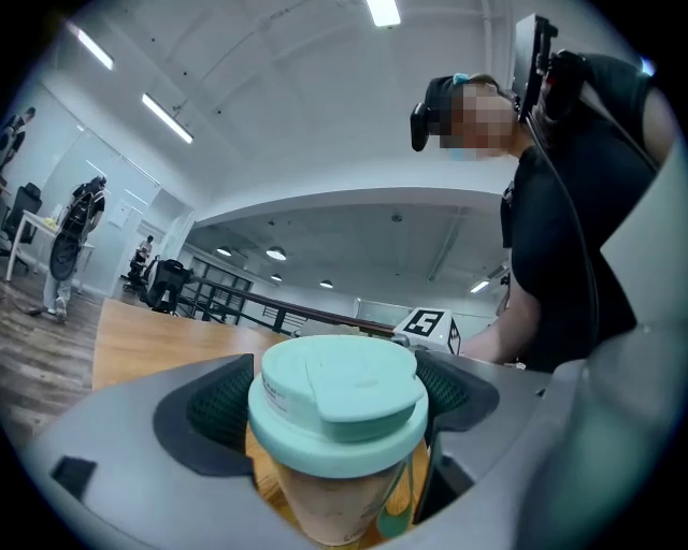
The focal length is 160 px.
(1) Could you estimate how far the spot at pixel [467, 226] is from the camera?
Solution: 2.84 metres, roughly.
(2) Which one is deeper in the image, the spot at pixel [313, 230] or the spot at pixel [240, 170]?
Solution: My answer is the spot at pixel [313, 230].
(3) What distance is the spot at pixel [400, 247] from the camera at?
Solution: The spot at pixel [400, 247] sits about 4.24 metres away.
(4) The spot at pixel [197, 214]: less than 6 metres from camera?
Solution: Yes.
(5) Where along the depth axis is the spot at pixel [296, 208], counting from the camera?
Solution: It's 1.96 metres away.
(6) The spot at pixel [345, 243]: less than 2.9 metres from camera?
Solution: No.
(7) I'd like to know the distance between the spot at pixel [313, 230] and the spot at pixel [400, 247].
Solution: That's roughly 2.44 metres.
